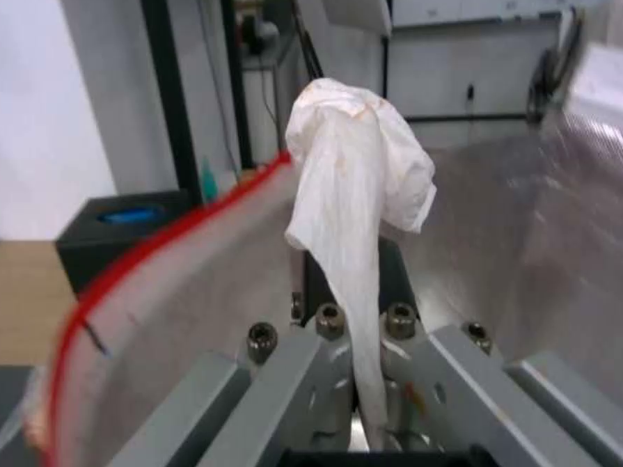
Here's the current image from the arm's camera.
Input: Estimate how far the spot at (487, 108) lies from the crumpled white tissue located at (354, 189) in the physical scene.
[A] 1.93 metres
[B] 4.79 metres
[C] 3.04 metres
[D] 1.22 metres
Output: C
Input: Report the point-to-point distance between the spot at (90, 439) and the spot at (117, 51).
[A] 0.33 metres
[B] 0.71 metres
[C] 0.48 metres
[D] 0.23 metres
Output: B
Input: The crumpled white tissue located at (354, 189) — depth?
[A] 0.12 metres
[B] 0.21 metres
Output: A
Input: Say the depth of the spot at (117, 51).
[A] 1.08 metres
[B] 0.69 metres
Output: B
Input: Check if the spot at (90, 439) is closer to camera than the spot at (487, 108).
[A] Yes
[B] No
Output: A
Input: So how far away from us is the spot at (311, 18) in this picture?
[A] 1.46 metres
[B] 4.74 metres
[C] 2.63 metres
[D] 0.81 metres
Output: C
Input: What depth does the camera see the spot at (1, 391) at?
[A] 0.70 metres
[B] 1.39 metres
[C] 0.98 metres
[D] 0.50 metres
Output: D
